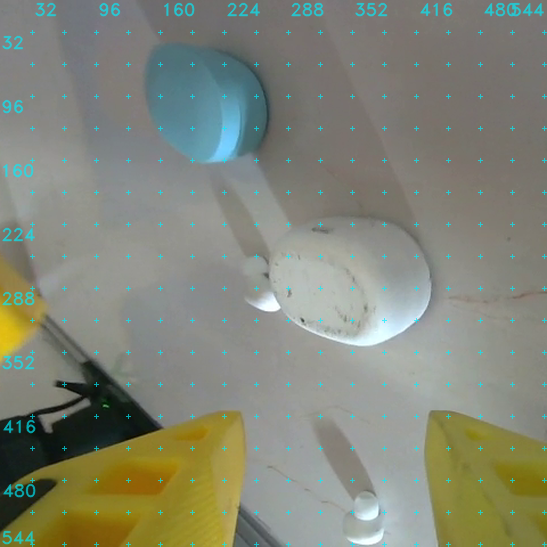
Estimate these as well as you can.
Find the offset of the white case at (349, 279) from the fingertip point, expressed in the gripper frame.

Right: 0.4 centimeters, then up: 1.1 centimeters, then forward: 4.9 centimeters

